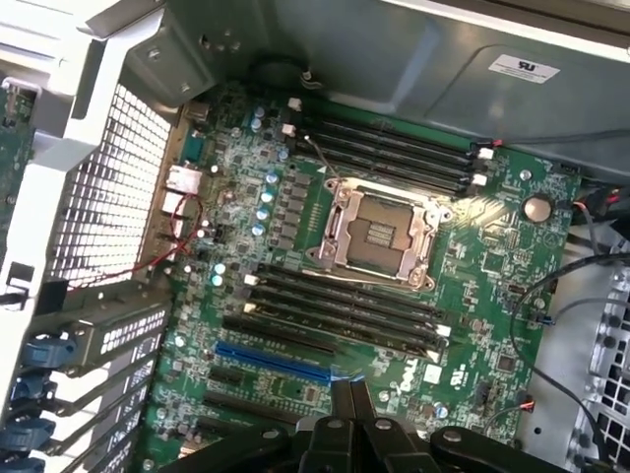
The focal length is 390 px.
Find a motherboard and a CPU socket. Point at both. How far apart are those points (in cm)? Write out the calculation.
Motherboard: pixel (368, 246), depth ≈ 30.0 cm
CPU socket: pixel (381, 227), depth ≈ 30.1 cm
Offset across the image ≈ 1.8 cm
Depth offset = 30.1 − 30.0 = 0.1 cm
Straight-line distance = √(offset across the image² + depth offset²) = √(1.8² + 0.1²) = 1.8 cm
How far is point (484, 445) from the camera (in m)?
0.095
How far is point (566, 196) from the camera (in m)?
0.300
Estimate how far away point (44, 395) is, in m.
0.193
